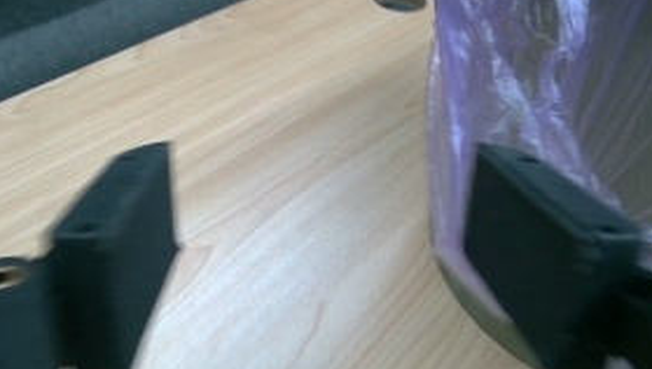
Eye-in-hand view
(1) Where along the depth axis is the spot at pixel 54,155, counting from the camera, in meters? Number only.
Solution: 0.289
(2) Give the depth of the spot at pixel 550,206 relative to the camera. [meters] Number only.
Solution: 0.078
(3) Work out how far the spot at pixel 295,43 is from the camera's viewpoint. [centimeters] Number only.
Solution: 39.8
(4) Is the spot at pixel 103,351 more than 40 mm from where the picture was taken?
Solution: Yes.
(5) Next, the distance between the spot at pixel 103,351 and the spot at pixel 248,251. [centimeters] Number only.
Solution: 18.3
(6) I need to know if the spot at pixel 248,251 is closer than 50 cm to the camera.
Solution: Yes.
